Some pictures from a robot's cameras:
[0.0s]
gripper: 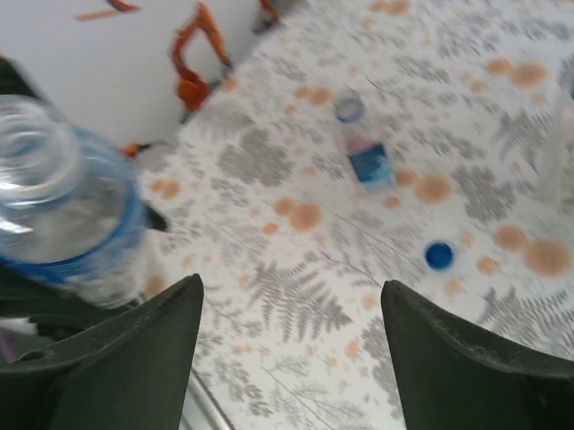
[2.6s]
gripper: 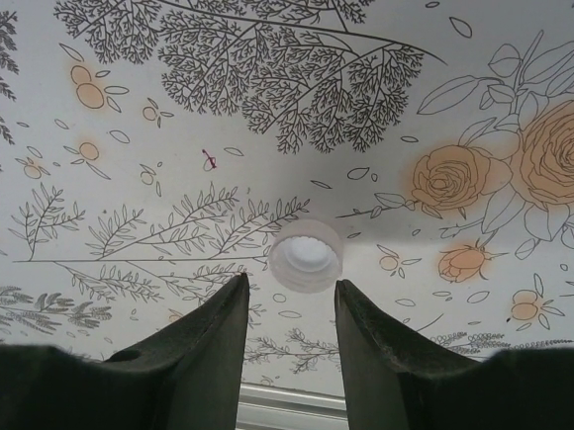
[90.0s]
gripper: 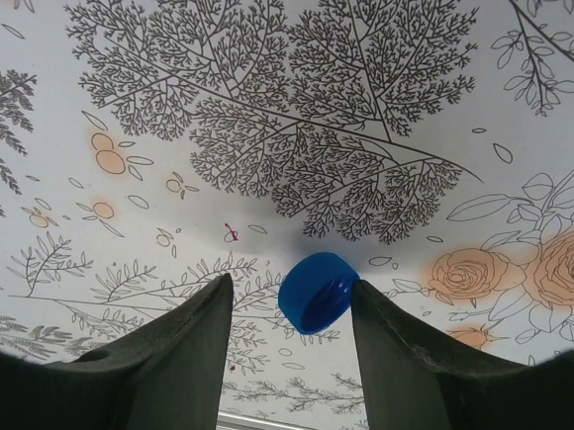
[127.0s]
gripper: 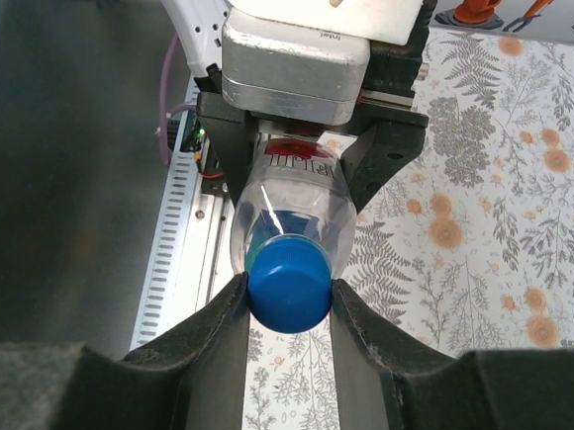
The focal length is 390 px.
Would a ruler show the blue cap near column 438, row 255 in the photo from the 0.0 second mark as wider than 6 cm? No
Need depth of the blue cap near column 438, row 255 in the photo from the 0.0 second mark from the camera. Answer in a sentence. The blue cap near column 438, row 255 in the photo from the 0.0 second mark lies at roughly 44.1 cm from the camera.
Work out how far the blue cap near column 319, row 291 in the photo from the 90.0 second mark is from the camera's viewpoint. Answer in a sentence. From the lens, the blue cap near column 319, row 291 in the photo from the 90.0 second mark is about 14.6 cm away.
